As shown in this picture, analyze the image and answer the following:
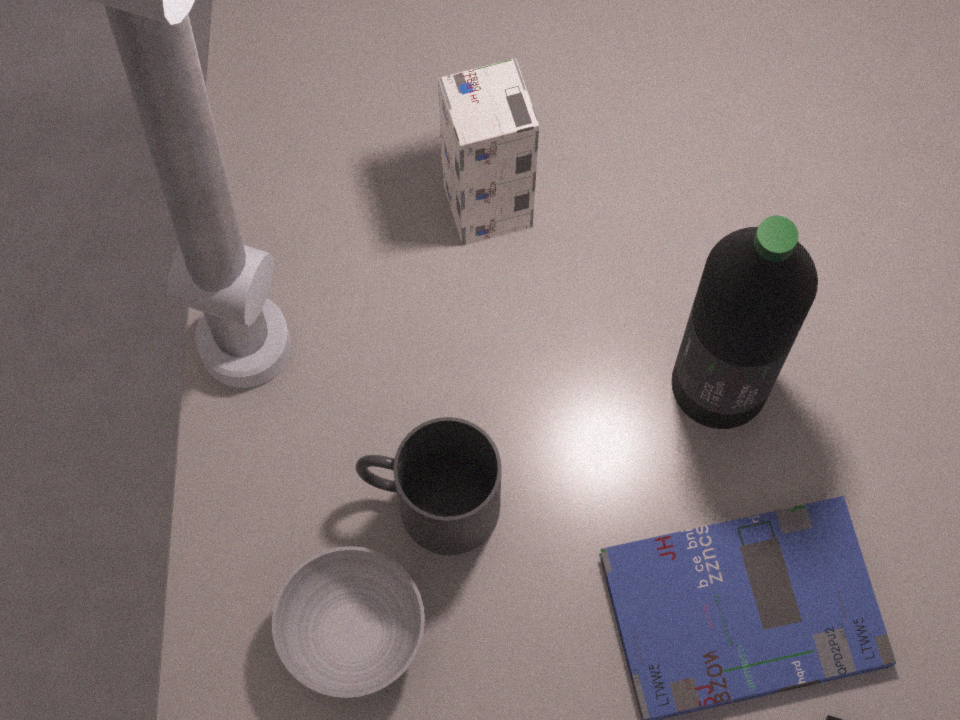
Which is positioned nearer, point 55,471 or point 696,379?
point 696,379

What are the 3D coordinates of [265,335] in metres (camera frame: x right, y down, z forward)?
(-0.190, -0.022, 1.457)

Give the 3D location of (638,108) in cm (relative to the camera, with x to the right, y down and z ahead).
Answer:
(15.3, -24.3, 158.6)

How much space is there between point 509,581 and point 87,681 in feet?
3.587

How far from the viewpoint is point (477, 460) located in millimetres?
1427

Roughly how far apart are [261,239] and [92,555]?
0.993 metres

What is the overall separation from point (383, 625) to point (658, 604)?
234 mm

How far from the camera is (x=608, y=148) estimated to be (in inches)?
61.82

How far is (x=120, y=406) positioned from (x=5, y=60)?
0.641 meters

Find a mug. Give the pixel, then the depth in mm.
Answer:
(443, 484), 1446 mm

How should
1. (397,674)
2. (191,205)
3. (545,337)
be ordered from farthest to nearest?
(545,337) → (397,674) → (191,205)

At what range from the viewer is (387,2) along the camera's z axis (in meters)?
1.630

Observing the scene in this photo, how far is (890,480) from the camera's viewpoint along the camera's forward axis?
4.759 feet

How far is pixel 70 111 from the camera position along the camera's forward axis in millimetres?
2639

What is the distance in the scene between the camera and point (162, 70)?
3.418 ft

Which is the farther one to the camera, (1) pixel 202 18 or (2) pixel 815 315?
(1) pixel 202 18

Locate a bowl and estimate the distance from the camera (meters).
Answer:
(348, 621), 1.402 meters

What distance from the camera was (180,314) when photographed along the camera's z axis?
251.1 centimetres

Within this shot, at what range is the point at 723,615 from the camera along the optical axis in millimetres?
1390
